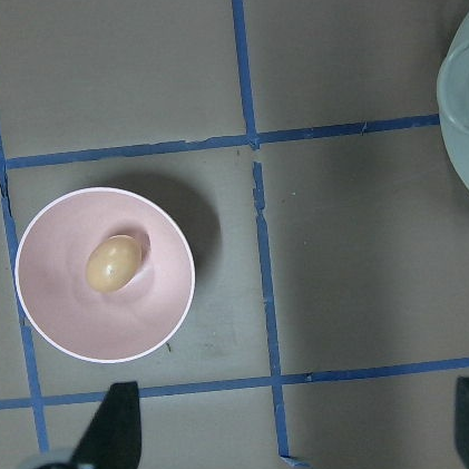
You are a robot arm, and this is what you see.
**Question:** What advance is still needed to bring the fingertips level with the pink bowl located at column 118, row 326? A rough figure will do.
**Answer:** Approx. 30 centimetres.

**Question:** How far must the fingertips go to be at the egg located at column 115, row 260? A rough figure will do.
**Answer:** Approx. 33 centimetres.

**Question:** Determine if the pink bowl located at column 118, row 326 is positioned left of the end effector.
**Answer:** Yes.

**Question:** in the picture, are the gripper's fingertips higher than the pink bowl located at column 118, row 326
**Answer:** No.

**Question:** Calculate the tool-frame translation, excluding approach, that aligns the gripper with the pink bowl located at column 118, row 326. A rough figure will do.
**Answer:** 14 centimetres to the left, then 8 centimetres down.

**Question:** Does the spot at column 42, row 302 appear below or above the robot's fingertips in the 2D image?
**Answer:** Above.

